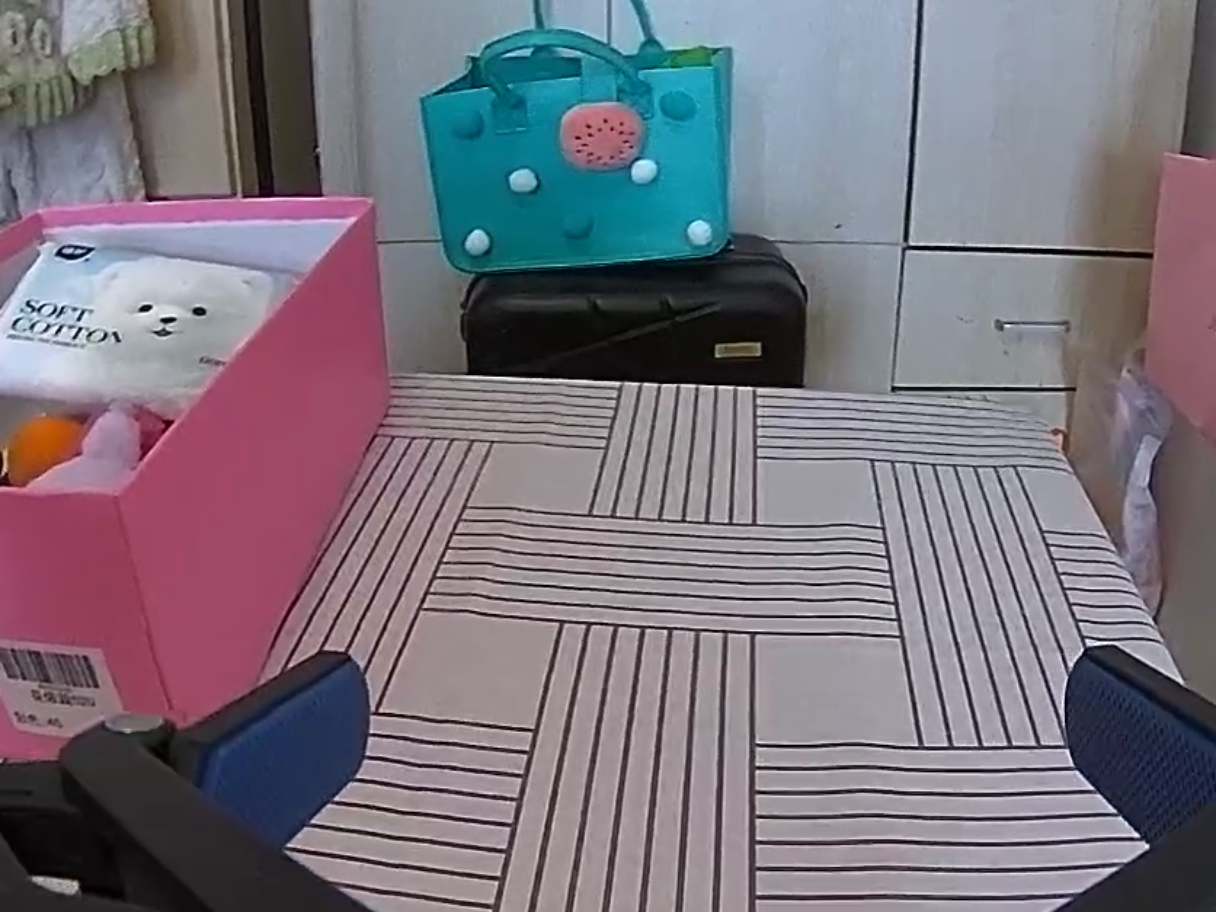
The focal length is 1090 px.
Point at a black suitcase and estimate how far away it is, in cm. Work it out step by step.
Pixel: (634, 307)
Endpoints: (463, 302), (806, 313)
Apparent size = √((806 - 463)² + (313 - 302)²) = 343 px
True size ≈ 34.4 cm
Depth = focal length × true size / apparent size = 1090 × 34.4 / 343 = 109.3 cm
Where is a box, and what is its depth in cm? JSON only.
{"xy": [40, 559], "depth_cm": 25.6}
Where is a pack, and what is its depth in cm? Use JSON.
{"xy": [121, 307], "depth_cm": 42.9}
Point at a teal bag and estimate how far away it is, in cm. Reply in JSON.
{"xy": [582, 152], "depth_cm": 101.6}
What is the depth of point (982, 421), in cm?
55.4
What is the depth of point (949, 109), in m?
1.198
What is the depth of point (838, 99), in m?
1.191
